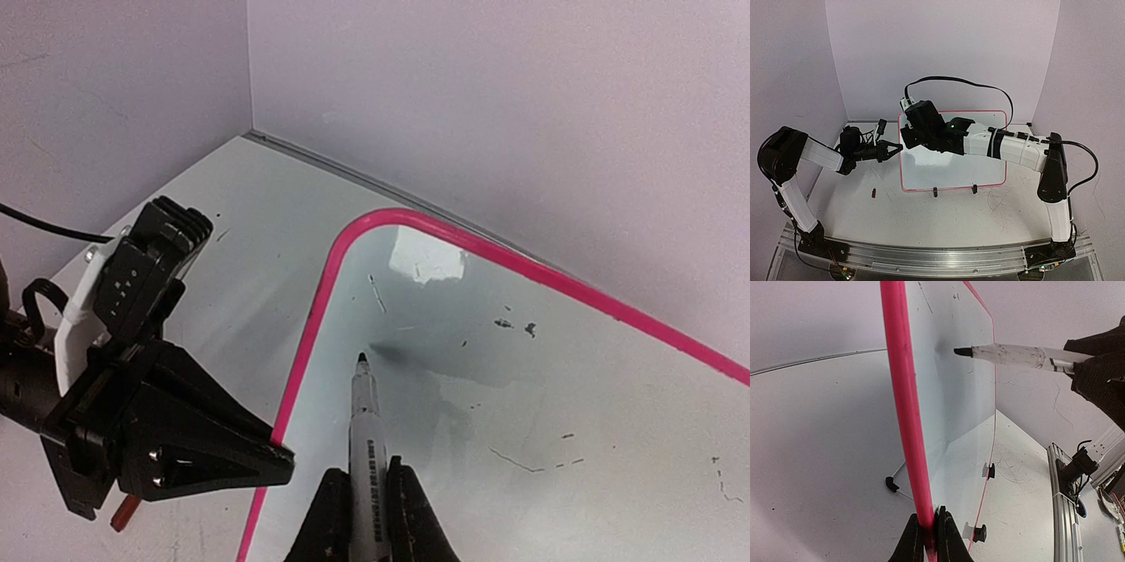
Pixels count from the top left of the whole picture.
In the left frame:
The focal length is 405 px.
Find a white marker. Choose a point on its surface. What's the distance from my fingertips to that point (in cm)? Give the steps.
Where the fingertips would meet: at (375, 482), depth ~ 9.4 cm
White marker: at (366, 433), depth ~ 10.6 cm
Forward = object depth - fingertip depth = 10.6 - 9.4 = 1.2 cm
Right of the fingertips ~ -0.3 cm
Down from the fingertips ~ -0.9 cm
Total distance = sqrt(forward**2 + right**2 + down**2) = sqrt(1.2**2 + (-0.3)**2 + (-0.9)**2) = 1.5 cm
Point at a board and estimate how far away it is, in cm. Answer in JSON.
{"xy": [562, 399], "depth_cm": 13.9}
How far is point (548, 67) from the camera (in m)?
0.373
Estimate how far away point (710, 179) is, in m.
0.333
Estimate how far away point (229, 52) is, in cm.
55.0
